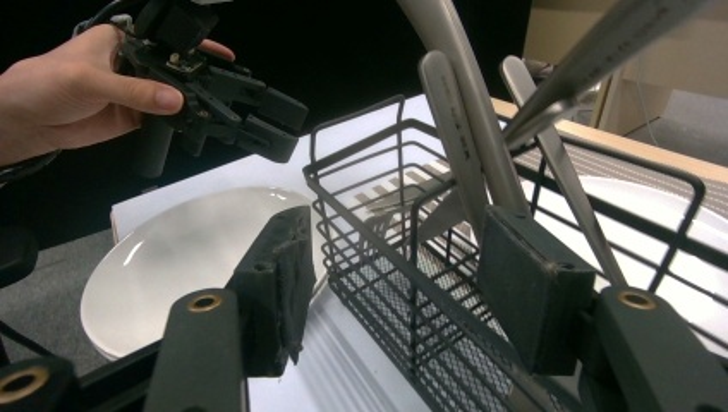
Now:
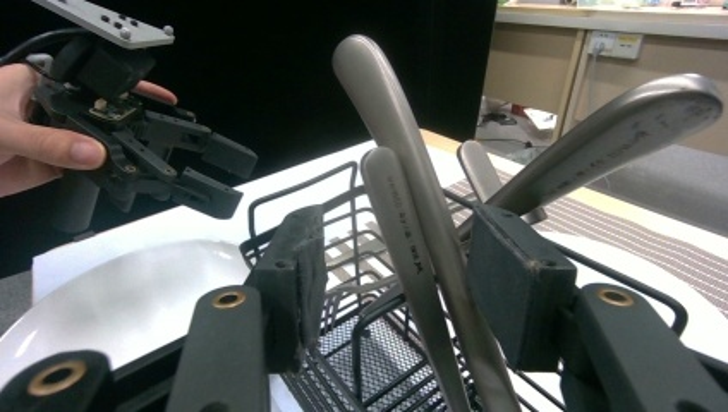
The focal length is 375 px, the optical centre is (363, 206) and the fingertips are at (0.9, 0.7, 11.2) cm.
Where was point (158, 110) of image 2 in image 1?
[220, 66]
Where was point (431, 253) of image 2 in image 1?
[478, 141]
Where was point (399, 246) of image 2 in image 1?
[450, 135]
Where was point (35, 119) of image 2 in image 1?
[122, 71]
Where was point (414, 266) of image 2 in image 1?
[463, 154]
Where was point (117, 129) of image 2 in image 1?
[189, 80]
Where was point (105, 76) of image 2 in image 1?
[180, 31]
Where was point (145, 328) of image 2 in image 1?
[213, 261]
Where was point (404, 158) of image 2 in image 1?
[454, 63]
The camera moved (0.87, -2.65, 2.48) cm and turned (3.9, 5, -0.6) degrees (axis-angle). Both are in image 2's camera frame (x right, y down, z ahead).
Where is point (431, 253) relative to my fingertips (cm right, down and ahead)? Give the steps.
In image 1: (478, 141)
Lens distortion: small
Without the rotation = (478, 141) rotated by (-3.9, -5, 0.6) degrees = (443, 169)
Parallax in y = 169 - 253 = -84 px
Pixels from centre = 169 - 206 = -37 px
Depth = (focal length * move down - pixels from centre * move ahead) / parallax = (375 * (-2.65) - (-37) * 2.48) / (-84) = (-993.75 - (-91.76)) / (-84) = -901.99 / (-84) = 10.7 cm
Right of the camera = (x - centre x) * depth / focal length = (431 - 363) * 10.7 / 375 = 1.9 cm
Down from the camera = (y - centre y) * depth / focal length = (253 - 206) * 10.7 / 375 = 1.3 cm
From the fingertips = (right, down, depth) - fingertips = (1.9, 1.3, 10.7) - (0.9, 0.7, 11.2) = (1.0, 0.6, -0.5) cm
Would the fingertips close on that exact spot? yes
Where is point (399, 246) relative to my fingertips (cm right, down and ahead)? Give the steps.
In image 1: (450, 135)
Lens distortion: small
Without the rotation = (450, 135) rotated by (-3.9, -5, 0.6) degrees = (416, 163)
Parallax in y = 163 - 246 = -83 px
Pixels from centre = 163 - 206 = -43 px
Depth = (focal length * move down - pixels from centre * move ahead) / parallax = (375 * (-2.65) - (-43) * 2.48) / (-83) = (-993.75 - (-106.64)) / (-83) = -887.11 / (-83) = 10.7 cm
Right of the camera = (x - centre x) * depth / focal length = (399 - 363) * 10.7 / 375 = 1.0 cm
Down from the camera = (y - centre y) * depth / focal length = (246 - 206) * 10.7 / 375 = 1.1 cm
From the fingertips = (right, down, depth) - fingertips = (1.0, 1.1, 10.7) - (0.9, 0.7, 11.2) = (0.1, 0.4, -0.5) cm
Would the fingertips close on that exact spot? yes
